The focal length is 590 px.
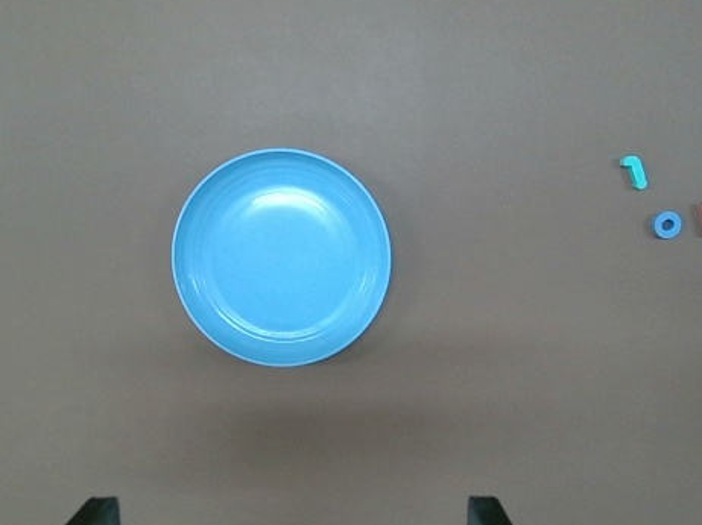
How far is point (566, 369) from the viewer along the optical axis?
57.0 cm

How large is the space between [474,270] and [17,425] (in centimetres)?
47.3

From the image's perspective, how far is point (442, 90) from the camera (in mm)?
542

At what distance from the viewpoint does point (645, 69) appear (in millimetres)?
544

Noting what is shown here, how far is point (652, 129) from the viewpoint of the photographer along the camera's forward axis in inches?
21.64

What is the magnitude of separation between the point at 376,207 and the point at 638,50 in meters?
0.277

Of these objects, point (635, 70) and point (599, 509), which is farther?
point (599, 509)

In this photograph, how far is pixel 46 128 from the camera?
1.761ft

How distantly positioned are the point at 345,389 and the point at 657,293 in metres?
0.310

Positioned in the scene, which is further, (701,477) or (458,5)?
(701,477)

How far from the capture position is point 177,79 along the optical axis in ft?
1.756

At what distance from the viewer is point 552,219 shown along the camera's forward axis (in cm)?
55.6

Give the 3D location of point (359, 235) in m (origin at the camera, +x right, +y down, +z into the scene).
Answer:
(0.007, -0.024, 0.542)

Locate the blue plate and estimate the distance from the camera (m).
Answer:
(283,258), 0.547 m

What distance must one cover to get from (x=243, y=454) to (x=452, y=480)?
0.682ft

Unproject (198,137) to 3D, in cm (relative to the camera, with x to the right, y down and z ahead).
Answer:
(-14.0, -11.5, 54.1)

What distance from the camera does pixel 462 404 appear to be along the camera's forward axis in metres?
0.571
